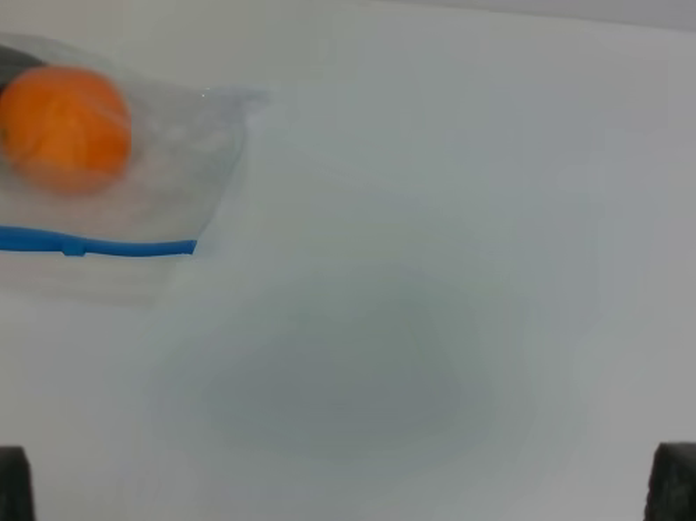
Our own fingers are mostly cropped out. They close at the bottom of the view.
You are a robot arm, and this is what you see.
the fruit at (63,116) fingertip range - 41.0 centimeters
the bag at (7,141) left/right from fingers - 17.7 centimeters left
